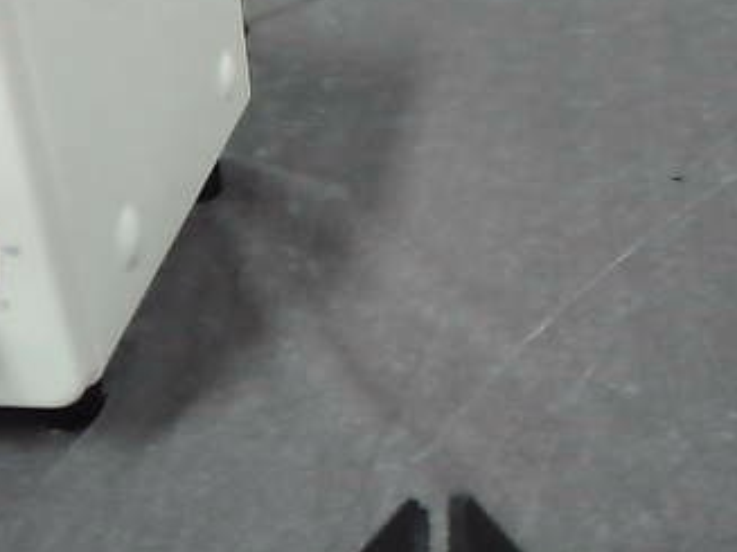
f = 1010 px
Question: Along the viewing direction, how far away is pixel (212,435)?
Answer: About 31.0 cm.

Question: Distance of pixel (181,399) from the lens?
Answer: Estimated at 32.5 cm.

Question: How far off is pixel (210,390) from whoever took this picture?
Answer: It's 32.8 cm away.

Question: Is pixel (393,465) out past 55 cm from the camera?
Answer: nope

